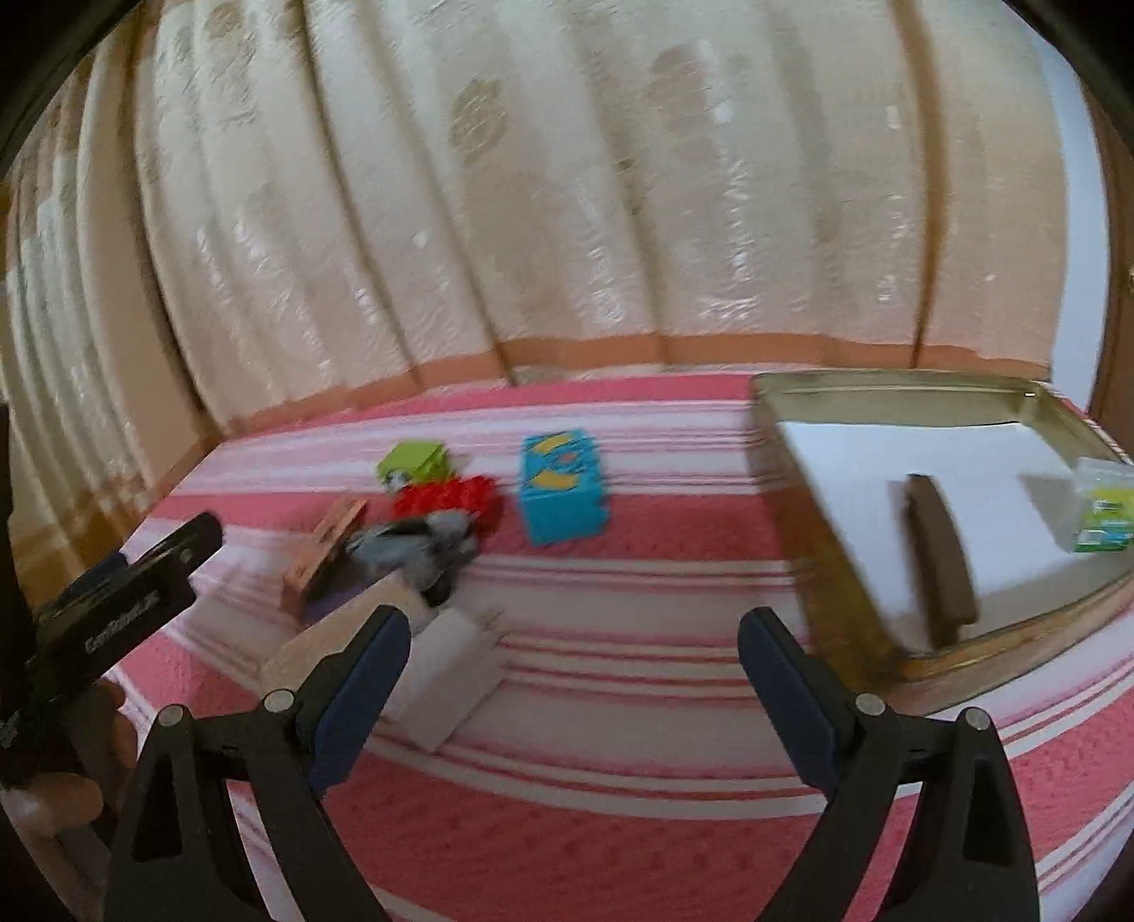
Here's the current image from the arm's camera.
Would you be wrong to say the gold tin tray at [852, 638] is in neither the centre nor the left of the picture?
no
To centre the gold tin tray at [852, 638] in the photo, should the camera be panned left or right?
right
